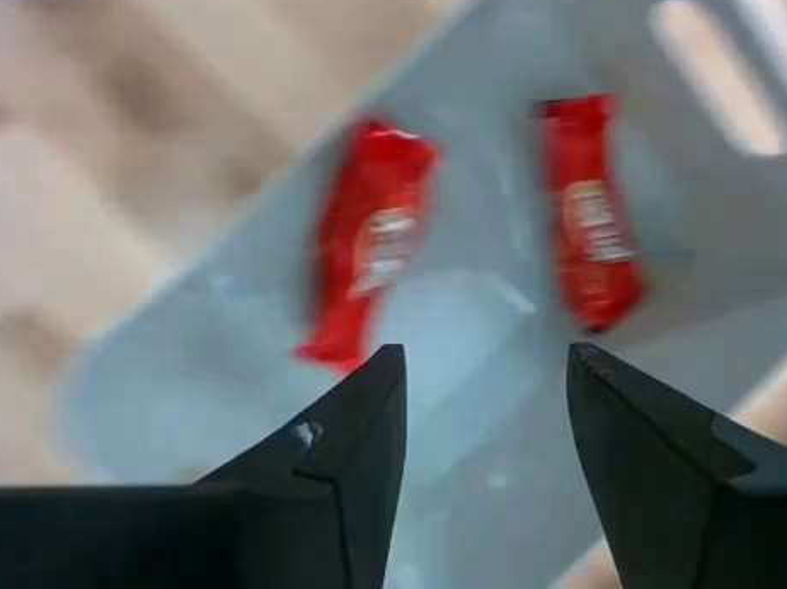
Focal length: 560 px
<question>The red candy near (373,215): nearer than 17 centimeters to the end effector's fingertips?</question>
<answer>Yes.</answer>
